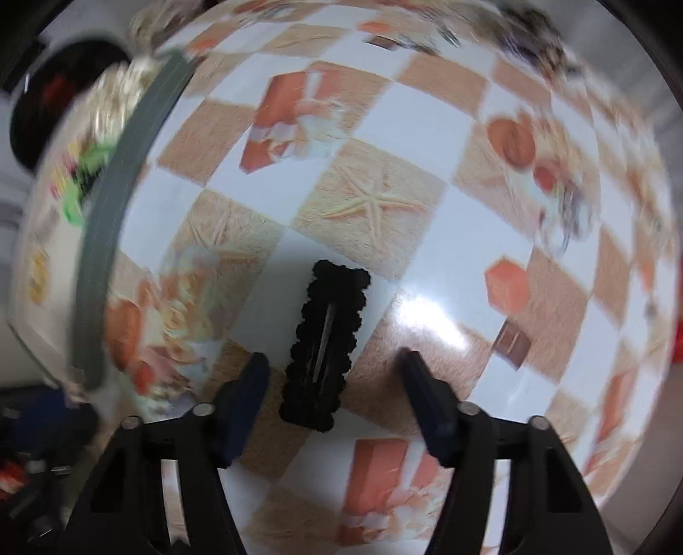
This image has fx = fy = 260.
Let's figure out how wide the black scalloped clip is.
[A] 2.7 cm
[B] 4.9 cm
[A] 2.7 cm
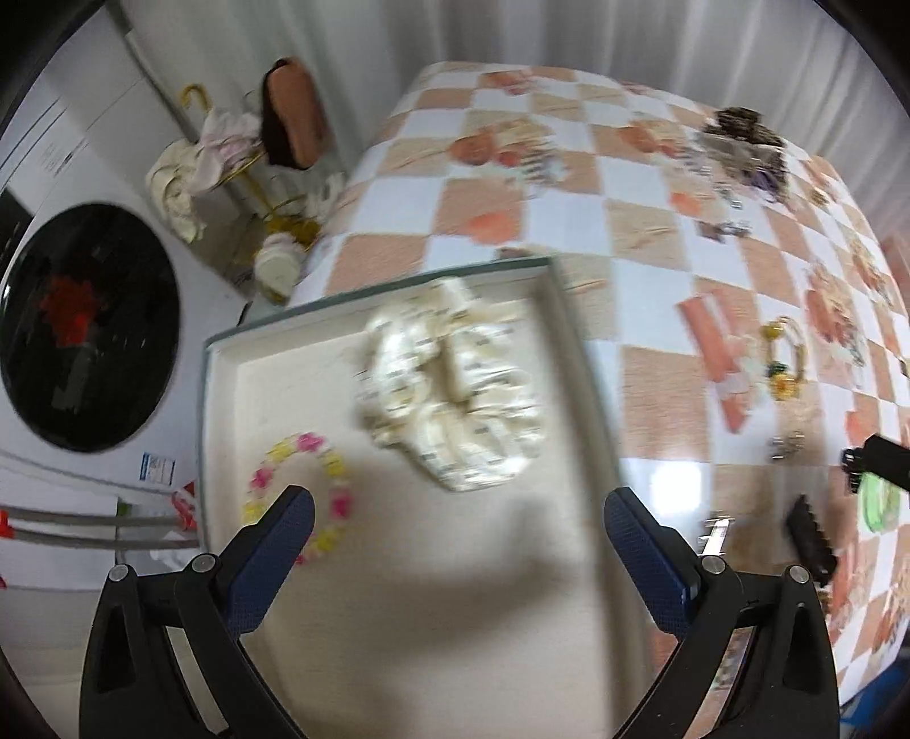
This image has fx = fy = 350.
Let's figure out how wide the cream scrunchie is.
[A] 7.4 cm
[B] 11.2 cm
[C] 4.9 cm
[A] 7.4 cm
